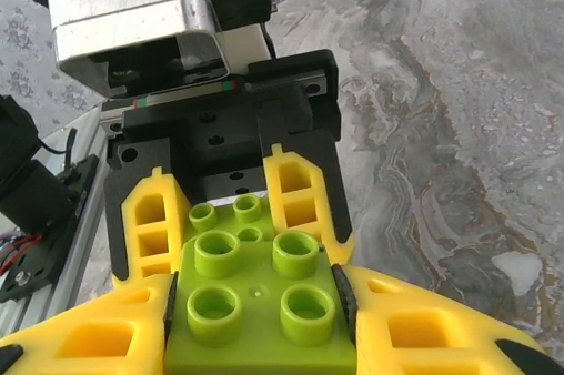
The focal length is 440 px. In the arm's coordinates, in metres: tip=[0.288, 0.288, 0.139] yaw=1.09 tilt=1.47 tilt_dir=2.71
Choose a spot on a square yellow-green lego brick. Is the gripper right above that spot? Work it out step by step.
Square yellow-green lego brick: at (261, 313)
Spot straight below the gripper: (256, 294)
Error right in the image: about 0.006 m
Error up in the image: about -0.013 m
Image right, in the arm's axes = (cos(yaw), sin(yaw)) = (cos(1.09), sin(1.09)) = (0.462, 0.887)
Image up, in the arm's axes = (-sin(yaw), cos(yaw)) = (-0.887, 0.462)
Move = error right * image right + error up * image up = 0.006 * (0.462, 0.887) + (-0.013) * (-0.887, 0.462) = (0.014, -0.001) m
New position = tip + move = (0.288, 0.288) + (0.014, -0.001) = (0.302, 0.287) m
Distance to move = sqrt(0.014^2 + (-0.001)^2) = 0.014 m
Lined up (within 0.02 m)? 0.014 < 0.02, so yes
